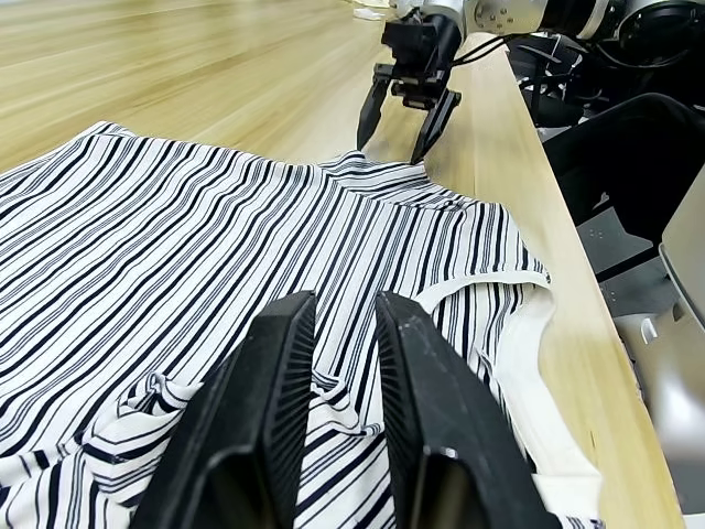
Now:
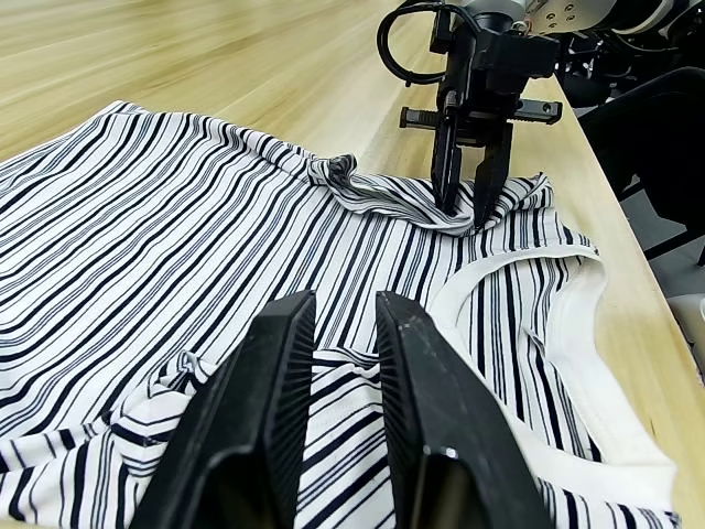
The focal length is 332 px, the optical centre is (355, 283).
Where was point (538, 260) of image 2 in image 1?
[495, 284]
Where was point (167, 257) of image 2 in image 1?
[146, 278]
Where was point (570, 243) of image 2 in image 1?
[524, 268]
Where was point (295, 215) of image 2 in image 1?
[272, 238]
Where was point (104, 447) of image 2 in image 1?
[76, 466]
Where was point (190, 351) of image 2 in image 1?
[162, 372]
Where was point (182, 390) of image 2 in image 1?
[149, 411]
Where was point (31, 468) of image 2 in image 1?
[7, 488]
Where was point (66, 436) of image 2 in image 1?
[41, 457]
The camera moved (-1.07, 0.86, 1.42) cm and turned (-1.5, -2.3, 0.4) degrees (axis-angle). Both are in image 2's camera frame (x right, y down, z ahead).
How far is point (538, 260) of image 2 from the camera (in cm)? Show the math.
In image 1: (495, 284)
Lens distortion: small
Corrected for the turn = (495, 284) rotated by (1.5, 2.3, -0.4) degrees = (511, 274)
Parallax in x = 511 - 538 = -27 px
Pixels from centre = 511 - 355 = 156 px
Depth = (focal length · move right - pixels from centre · move ahead) / parallax = (332 · (-1.07) - 156 · 1.42) / (-27) = (-355.24 - 221.52) / (-27) = -576.76 / (-27) = 21.4 cm
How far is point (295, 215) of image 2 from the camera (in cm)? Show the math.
In image 1: (272, 238)
Lens distortion: small
Corrected for the turn = (272, 238) rotated by (1.5, 2.3, -0.4) degrees = (285, 230)
Parallax in y = 230 - 215 = 15 px
Pixels from centre = 230 - 283 = -53 px
Depth = (focal length · move down - pixels from centre · move ahead) / parallax = (332 · 0.86 - (-53) · 1.42) / 15 = (285.52 - (-75.26)) / 15 = 360.78 / 15 = 24.1 cm
